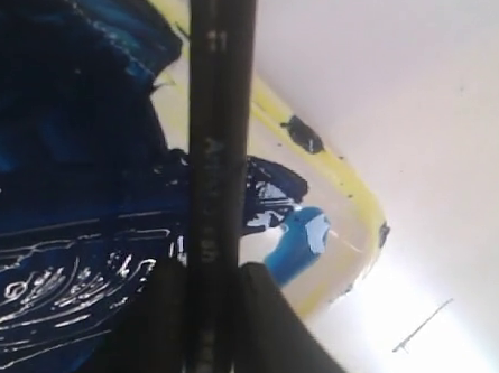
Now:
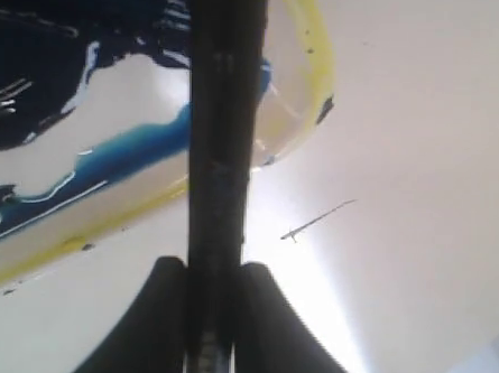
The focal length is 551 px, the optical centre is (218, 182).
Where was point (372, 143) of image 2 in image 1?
[443, 246]
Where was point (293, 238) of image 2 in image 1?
[404, 348]
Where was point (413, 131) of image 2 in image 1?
[478, 225]
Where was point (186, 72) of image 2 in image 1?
[254, 245]
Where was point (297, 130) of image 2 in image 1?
[366, 257]
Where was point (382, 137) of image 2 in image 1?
[450, 238]
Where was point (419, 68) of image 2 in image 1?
[457, 176]
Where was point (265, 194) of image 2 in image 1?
[360, 317]
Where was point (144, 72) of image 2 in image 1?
hidden
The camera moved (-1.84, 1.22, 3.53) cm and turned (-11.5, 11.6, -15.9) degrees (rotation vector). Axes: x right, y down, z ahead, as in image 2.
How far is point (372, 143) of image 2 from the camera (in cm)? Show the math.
Match in image 1: (443, 246)
Lens distortion: small
Without the rotation = (443, 246) rotated by (11.5, -11.6, 15.9) degrees = (311, 176)
Disparity in x = 311 - 372 = -61 px
Pixels from centre = 311 - 218 = 93 px
Depth = (focal length × move right - pixels from centre × move ahead) / disparity = (551 × (-1.84) - 93 × 3.53) / (-61) = (-1013.84 - 328.29) / (-61) = -1342.13 / (-61) = 22.0 cm
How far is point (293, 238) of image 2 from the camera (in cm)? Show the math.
Match in image 1: (404, 348)
Lens distortion: small
Without the rotation = (404, 348) rotated by (11.5, -11.6, 15.9) degrees = (249, 256)
Disparity in x = 249 - 293 = -44 px
Pixels from centre = 249 - 218 = 31 px
Depth = (focal length × move right - pixels from centre × move ahead) / disparity = (551 × (-1.84) - 31 × 3.53) / (-44) = (-1013.84 - 109.43) / (-44) = -1123.27 / (-44) = 25.5 cm
